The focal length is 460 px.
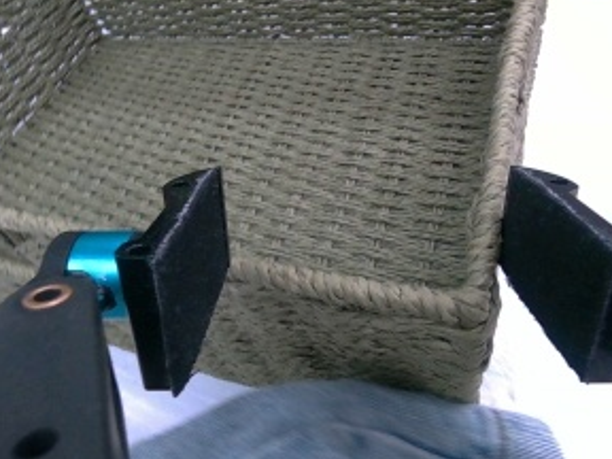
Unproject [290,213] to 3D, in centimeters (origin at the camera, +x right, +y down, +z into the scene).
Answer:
(-0.9, -0.9, 26.3)

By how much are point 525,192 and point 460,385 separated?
7.9cm

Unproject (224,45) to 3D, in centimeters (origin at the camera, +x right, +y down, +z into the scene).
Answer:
(-6.6, -15.0, 37.7)

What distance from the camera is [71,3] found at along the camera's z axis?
39.0cm

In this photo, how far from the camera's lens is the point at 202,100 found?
0.34 m

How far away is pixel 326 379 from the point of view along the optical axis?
0.598 feet

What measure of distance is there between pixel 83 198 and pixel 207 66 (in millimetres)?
138

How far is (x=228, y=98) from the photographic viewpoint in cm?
33.5

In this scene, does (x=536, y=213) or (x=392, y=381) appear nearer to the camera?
(x=536, y=213)

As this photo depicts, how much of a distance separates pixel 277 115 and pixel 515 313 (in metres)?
0.19

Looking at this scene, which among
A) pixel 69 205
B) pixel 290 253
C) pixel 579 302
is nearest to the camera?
pixel 579 302

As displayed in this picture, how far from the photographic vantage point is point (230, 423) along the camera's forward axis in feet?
0.66

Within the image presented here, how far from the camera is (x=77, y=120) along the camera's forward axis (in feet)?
1.19

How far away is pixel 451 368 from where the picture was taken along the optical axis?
13.2cm

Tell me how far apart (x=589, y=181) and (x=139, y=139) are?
0.947 feet

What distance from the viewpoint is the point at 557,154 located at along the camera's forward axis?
9.67 inches

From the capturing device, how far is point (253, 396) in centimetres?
20.4

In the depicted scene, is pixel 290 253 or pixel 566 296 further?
pixel 290 253

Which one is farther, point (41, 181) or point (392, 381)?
point (41, 181)

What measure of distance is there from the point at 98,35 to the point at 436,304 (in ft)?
1.41

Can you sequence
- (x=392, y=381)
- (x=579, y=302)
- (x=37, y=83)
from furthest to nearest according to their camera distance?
(x=37, y=83) → (x=392, y=381) → (x=579, y=302)

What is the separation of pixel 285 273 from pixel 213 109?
243 millimetres

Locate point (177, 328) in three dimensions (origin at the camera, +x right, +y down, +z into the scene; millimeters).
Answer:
(-22, 17, 83)
